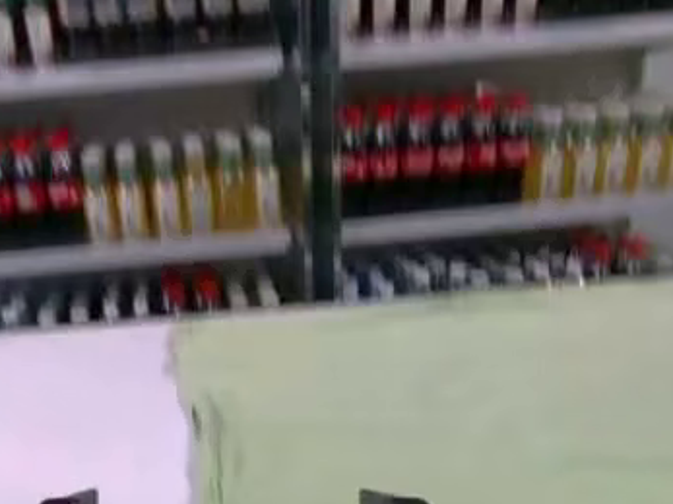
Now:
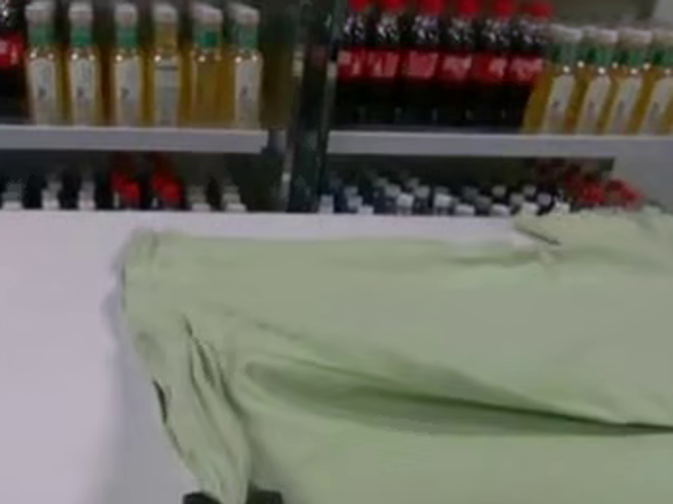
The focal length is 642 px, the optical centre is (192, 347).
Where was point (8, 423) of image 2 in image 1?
[72, 463]
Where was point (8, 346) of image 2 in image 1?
[72, 417]
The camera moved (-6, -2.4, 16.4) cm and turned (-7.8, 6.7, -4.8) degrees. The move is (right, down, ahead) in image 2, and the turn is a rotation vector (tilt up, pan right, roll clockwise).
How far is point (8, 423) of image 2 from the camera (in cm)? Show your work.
In image 1: (72, 463)
Lens distortion: small
With the camera's turn undone = (72, 463) rotated by (7.8, -6.7, 4.8) degrees = (-11, 363)
Parallax in y = 363 - 423 = -60 px
Pixels from centre = 363 - 347 = 16 px
Depth = (focal length * move down - pixels from centre * move ahead) / parallax = (642 * (-2.4) - 16 * 16.4) / (-60) = (-1540.8 - 262.4) / (-60) = -1803.2 / (-60) = 30.1 cm
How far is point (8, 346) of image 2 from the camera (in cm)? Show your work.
In image 1: (72, 417)
Lens distortion: small
With the camera's turn undone = (72, 417) rotated by (7.8, -6.7, 4.8) degrees = (-9, 316)
Parallax in y = 316 - 346 = -30 px
Pixels from centre = 316 - 347 = -31 px
Depth = (focal length * move down - pixels from centre * move ahead) / parallax = (642 * (-2.4) - (-31) * 16.4) / (-30) = (-1540.8 - (-508.4)) / (-30) = -1032.4 / (-30) = 34.4 cm
